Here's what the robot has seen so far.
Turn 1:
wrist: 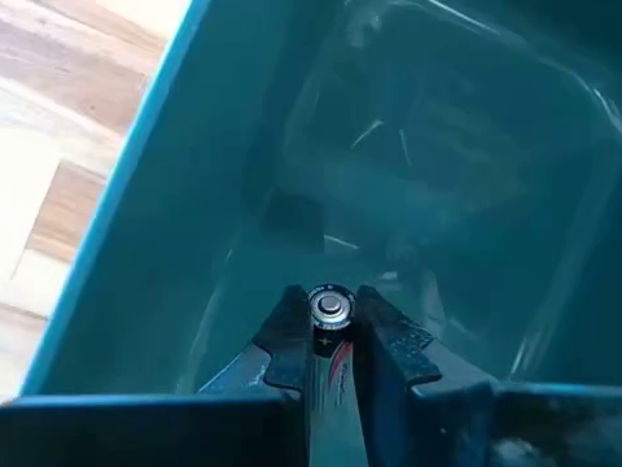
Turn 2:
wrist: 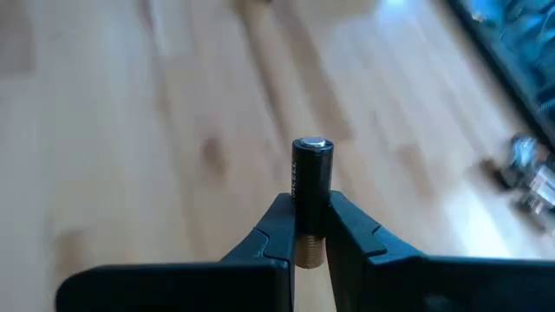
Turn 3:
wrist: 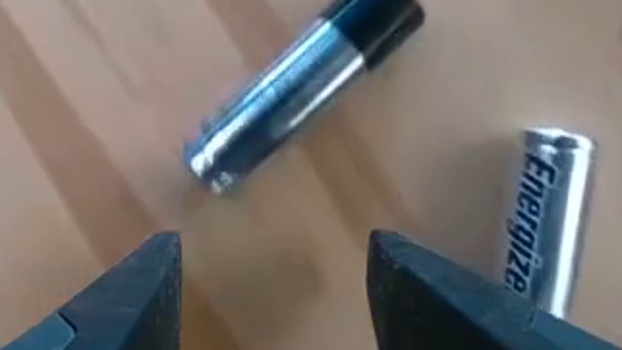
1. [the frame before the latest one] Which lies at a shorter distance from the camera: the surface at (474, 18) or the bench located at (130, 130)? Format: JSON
{"answer": "bench located at (130, 130)"}
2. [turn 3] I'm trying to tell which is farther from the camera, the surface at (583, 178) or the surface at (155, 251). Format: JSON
{"answer": "surface at (583, 178)"}
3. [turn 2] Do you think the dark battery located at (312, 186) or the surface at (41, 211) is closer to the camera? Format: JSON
{"answer": "dark battery located at (312, 186)"}
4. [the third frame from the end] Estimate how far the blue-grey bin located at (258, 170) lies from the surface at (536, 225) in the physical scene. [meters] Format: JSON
{"answer_m": 0.101}
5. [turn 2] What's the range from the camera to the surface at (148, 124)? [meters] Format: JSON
{"answer_m": 0.228}
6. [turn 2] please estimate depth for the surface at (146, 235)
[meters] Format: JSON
{"answer_m": 0.195}
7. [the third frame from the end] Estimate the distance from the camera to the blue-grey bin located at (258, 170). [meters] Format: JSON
{"answer_m": 0.140}
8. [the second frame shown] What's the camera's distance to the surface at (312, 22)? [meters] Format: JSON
{"answer_m": 0.353}
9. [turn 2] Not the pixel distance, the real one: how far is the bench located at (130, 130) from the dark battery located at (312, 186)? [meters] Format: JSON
{"answer_m": 0.186}
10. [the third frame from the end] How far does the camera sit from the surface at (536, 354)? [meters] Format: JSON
{"answer_m": 0.153}
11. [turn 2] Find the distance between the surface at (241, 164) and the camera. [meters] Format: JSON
{"answer_m": 0.242}
